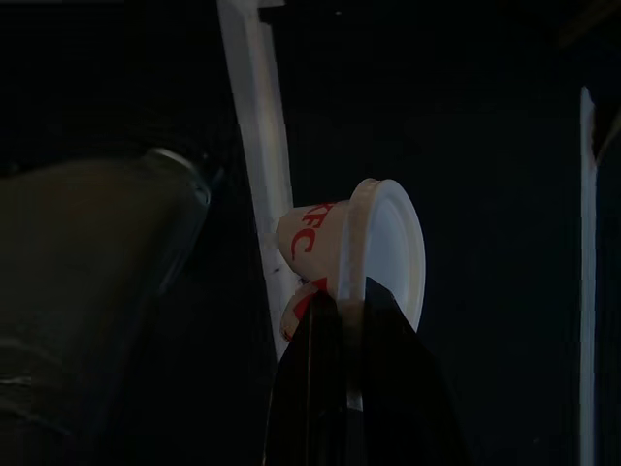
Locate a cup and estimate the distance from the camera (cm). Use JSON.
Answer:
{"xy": [354, 248], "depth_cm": 9.3}

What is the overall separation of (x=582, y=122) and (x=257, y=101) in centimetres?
61.1

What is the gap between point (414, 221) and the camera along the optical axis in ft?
0.457

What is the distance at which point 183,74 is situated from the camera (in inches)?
18.91

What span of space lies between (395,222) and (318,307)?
0.062 meters

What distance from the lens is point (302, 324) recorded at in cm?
8.2

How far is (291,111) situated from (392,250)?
0.429 m

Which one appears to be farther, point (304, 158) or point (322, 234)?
point (304, 158)

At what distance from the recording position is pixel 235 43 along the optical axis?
49.5 centimetres

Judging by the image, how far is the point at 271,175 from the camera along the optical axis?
0.511 meters

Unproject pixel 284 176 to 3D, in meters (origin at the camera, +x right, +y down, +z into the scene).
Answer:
(-0.036, -0.069, 0.513)

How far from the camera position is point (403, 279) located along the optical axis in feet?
0.483

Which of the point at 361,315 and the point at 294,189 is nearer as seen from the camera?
the point at 361,315

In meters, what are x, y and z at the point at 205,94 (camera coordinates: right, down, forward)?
(-0.133, -0.166, 0.488)

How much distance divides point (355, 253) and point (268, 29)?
498mm

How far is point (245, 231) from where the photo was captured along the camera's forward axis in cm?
51.0

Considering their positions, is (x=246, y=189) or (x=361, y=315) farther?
(x=246, y=189)

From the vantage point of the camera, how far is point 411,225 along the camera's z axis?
0.460 ft
